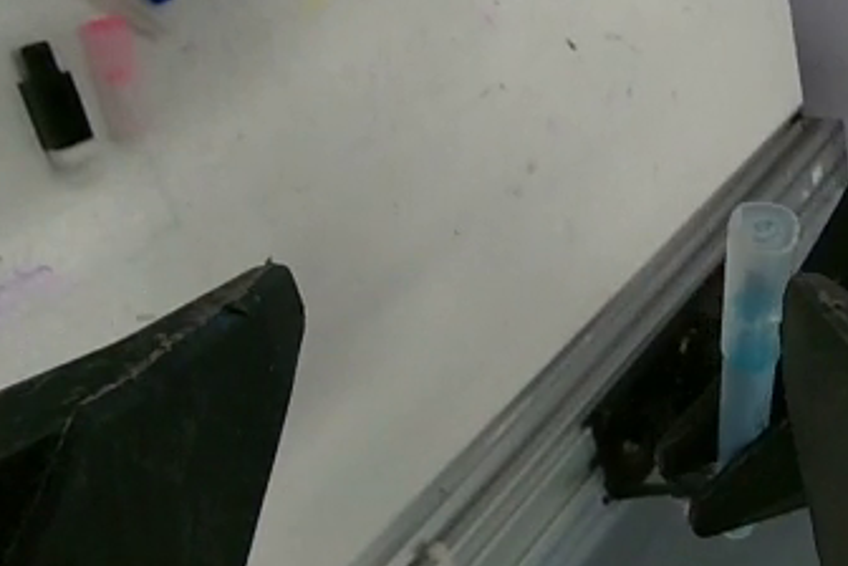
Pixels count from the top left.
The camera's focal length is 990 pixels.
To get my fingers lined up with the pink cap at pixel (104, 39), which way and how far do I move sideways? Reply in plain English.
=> The sideways correction needed to align the end effector with the pink cap at pixel (104, 39) is 15.0 cm left.
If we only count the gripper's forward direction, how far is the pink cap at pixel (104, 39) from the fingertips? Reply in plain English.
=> Counting only the direction the gripper points, the pink cap at pixel (104, 39) is ahead of the jaw tips by 16.0 cm.
